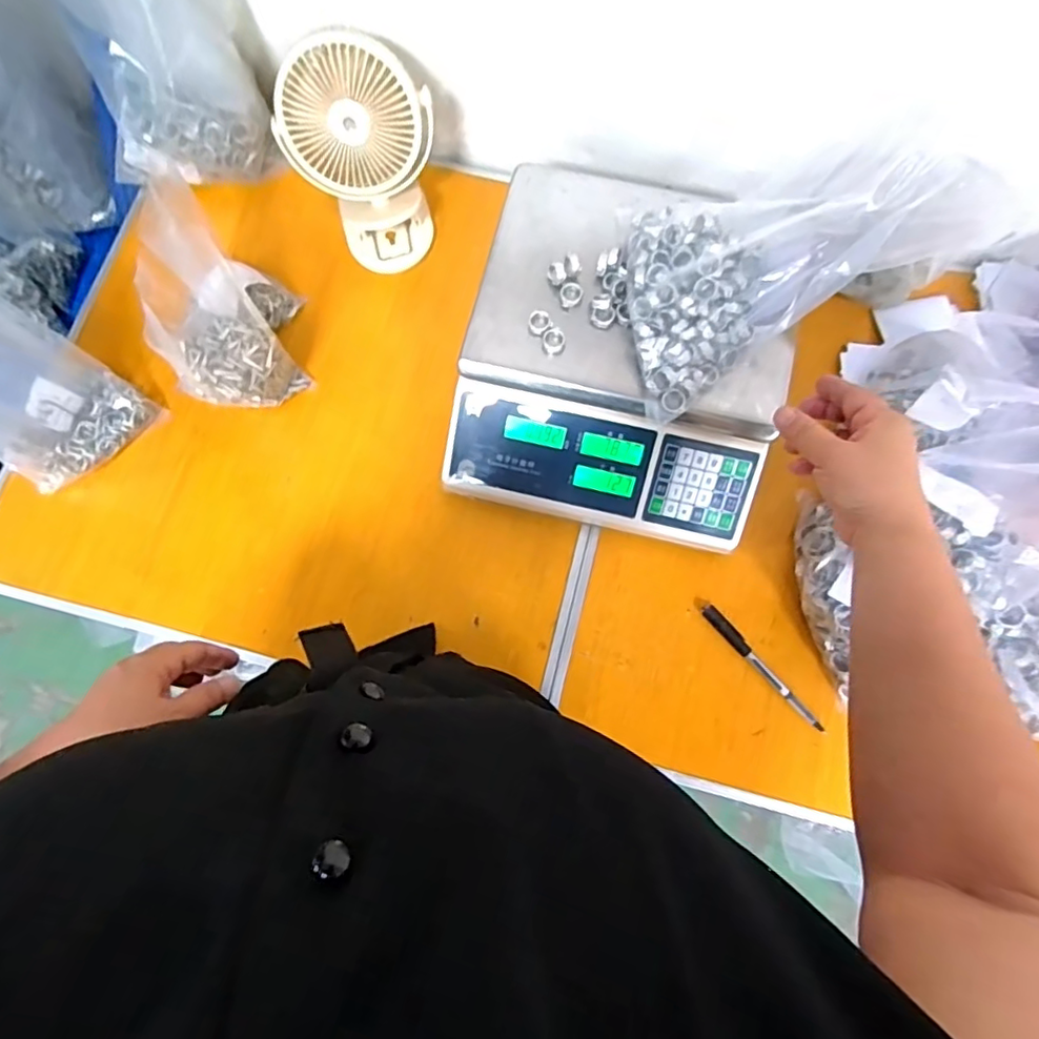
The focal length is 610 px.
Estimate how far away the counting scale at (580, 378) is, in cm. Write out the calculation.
Opposite edges: (668, 187), (589, 522)
Actual span parallel to the image plane ≈ 33.4 cm
Span in pixels = √((668 − 589)² + (522 − 187)²) = 344 px
Distance = focal length × actual span / span in pixels = 610 × 33.4 / 344 = 59.2 cm
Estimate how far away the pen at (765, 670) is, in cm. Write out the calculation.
Opposite edges: (699, 601), (823, 732)
Actual span parallel to the image plane ≈ 17.0 cm
Span in pixels = √((823 − 699)² + (732 − 601)²) = 180 px
Distance = focal length × actual span / span in pixels = 610 × 17.0 / 180 = 57.6 cm
